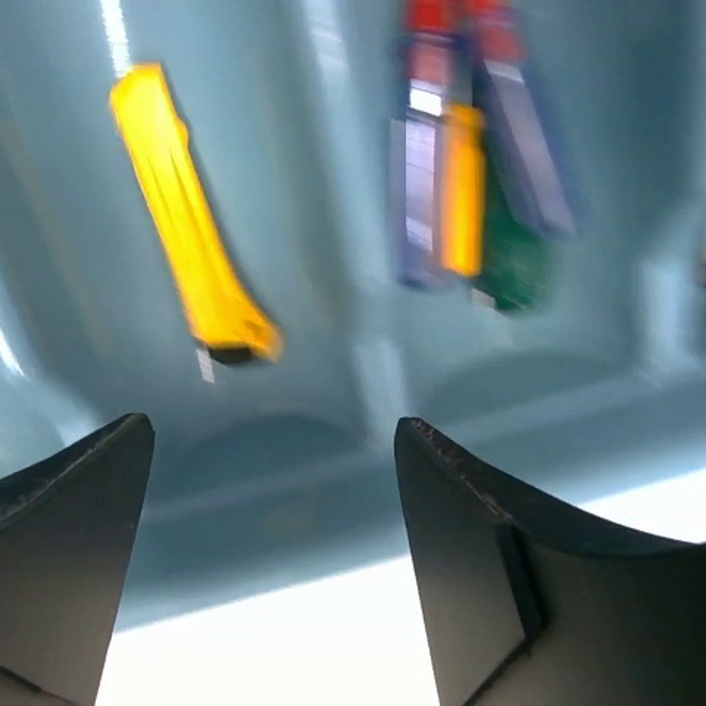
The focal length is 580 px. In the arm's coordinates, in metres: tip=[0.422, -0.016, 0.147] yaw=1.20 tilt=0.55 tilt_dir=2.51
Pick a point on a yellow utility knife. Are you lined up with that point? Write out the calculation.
Yellow utility knife: at (230, 324)
Spot straight below the gripper: (246, 322)
Error right in the image: about -0.006 m
Error up in the image: about 0.000 m
Image right, in the arm's axes = (cos(yaw), sin(yaw)) = (cos(1.20), sin(1.20)) = (0.362, 0.932)
Image up, in the arm's axes = (-sin(yaw), cos(yaw)) = (-0.932, 0.362)
Move = error right * image right + error up * image up = -0.006 * (0.362, 0.932) + 0.000 * (-0.932, 0.362) = (-0.002, -0.006) m
Target = tip + move = (0.422, -0.016) + (-0.002, -0.006) = (0.420, -0.022) m
Length of the move = sqrt((-0.002)^2 + (-0.006)^2) = 0.006 m
Lined up (within 0.02 m)? 0.006 < 0.02, so yes
